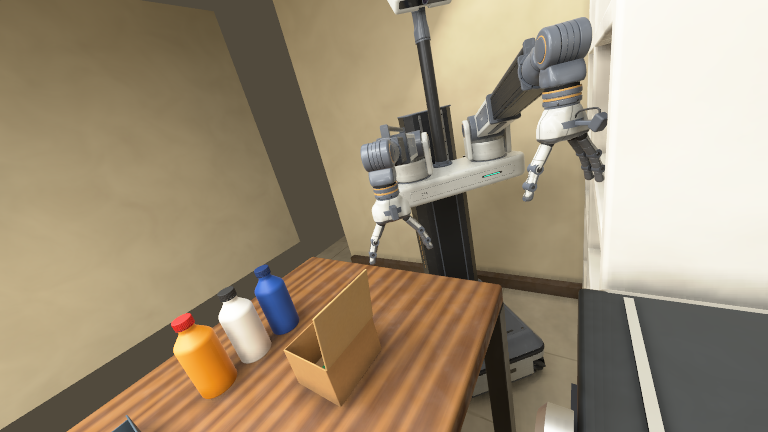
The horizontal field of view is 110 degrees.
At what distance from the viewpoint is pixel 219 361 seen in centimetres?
61.9

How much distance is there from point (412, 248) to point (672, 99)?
82.13 inches

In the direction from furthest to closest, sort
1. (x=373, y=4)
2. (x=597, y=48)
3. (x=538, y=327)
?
(x=373, y=4)
(x=538, y=327)
(x=597, y=48)

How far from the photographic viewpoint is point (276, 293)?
0.73m

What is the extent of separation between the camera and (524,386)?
4.224ft

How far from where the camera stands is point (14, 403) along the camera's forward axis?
6.036ft

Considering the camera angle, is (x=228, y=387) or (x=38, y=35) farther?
(x=38, y=35)

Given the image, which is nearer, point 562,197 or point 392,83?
point 562,197

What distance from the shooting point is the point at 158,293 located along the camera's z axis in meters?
2.47

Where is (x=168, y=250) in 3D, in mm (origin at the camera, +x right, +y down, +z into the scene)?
(-2000, 320, 2524)

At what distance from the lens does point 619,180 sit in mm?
365

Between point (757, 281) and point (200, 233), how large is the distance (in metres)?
3.33

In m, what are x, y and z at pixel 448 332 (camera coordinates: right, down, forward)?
(0.153, 0.275, 0.643)

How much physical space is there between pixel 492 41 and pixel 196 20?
9.525 feet

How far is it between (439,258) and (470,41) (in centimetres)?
120.3

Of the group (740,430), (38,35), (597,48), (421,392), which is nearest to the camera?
(740,430)

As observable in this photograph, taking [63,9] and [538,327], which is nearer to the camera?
[538,327]

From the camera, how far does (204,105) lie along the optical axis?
108.35 inches

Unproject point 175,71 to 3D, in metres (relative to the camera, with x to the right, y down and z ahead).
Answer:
(-1.955, -1.355, 2.551)

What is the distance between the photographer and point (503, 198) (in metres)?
1.76

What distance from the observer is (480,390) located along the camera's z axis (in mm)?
1241

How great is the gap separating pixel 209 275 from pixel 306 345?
274.6cm

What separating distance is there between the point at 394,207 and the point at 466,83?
1.33 meters
